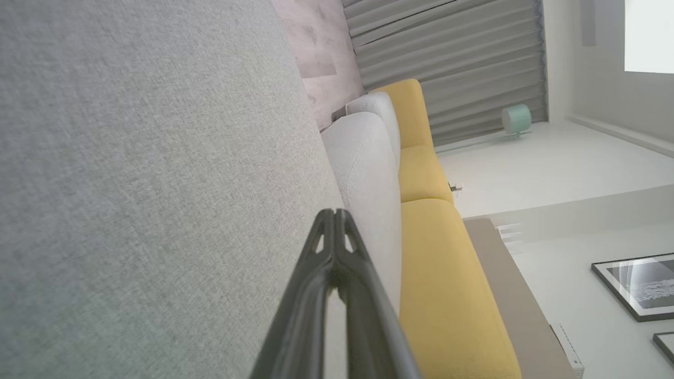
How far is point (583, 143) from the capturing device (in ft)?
8.120

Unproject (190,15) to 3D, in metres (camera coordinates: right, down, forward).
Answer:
(-0.102, -0.121, 0.188)

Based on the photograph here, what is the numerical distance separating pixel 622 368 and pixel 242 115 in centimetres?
174.0

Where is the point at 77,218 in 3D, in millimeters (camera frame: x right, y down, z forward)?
(-102, 11, 101)

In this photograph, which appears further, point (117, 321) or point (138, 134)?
point (138, 134)

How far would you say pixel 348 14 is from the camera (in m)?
3.194

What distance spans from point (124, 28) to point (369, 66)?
11.759 ft

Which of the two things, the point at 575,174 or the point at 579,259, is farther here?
the point at 575,174

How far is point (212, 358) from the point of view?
5.60 inches

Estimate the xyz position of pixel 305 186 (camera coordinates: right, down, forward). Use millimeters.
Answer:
(-34, -3, 293)

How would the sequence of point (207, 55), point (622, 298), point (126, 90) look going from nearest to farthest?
point (126, 90)
point (207, 55)
point (622, 298)

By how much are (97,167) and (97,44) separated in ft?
0.196

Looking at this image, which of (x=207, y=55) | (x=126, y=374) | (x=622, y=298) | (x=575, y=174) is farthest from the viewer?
(x=575, y=174)

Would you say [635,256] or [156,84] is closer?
[156,84]

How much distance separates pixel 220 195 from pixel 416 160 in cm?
231.0

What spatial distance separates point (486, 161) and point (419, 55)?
1494 mm

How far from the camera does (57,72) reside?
10.4 cm

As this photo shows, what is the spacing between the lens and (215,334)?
0.148 m

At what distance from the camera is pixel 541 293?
1.513 meters

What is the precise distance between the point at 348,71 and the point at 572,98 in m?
2.593

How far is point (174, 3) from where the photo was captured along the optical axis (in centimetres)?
17.6

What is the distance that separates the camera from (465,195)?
7.250 ft

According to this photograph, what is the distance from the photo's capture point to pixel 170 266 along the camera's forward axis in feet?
0.434
